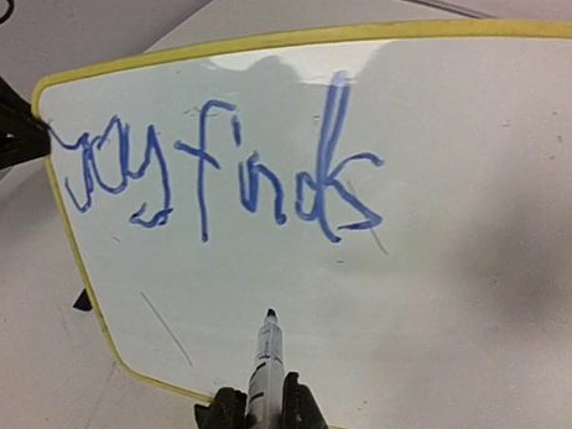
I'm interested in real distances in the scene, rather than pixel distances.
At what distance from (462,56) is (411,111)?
0.027 meters

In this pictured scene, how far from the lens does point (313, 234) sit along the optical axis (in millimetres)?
177

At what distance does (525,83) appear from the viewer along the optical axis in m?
0.124

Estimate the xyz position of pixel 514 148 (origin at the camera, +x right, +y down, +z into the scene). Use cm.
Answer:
(8.0, -2.2, 13.4)

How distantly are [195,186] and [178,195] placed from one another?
0.038 feet

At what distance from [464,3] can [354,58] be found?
459mm

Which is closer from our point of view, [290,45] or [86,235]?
[290,45]

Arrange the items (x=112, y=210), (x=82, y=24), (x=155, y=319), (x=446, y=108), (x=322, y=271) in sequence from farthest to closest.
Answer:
1. (x=82, y=24)
2. (x=155, y=319)
3. (x=112, y=210)
4. (x=322, y=271)
5. (x=446, y=108)

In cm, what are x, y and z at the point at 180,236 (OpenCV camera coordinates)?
(-5.2, 1.1, 20.6)

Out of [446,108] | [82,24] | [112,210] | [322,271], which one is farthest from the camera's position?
[82,24]

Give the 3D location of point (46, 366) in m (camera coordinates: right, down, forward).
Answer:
(-0.211, 0.139, 0.324)

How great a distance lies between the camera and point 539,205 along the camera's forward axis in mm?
139

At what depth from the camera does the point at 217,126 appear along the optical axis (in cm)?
17.2

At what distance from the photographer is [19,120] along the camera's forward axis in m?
0.201

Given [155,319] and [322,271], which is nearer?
[322,271]

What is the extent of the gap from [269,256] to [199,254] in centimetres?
3.8

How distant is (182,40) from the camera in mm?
574

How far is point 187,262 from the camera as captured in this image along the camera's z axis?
0.692 feet

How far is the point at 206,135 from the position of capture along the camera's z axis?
0.575ft

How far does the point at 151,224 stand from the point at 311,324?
0.307ft

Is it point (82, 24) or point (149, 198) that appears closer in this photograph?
point (149, 198)

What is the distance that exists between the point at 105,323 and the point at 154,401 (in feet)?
0.240

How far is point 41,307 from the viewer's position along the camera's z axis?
14.27 inches
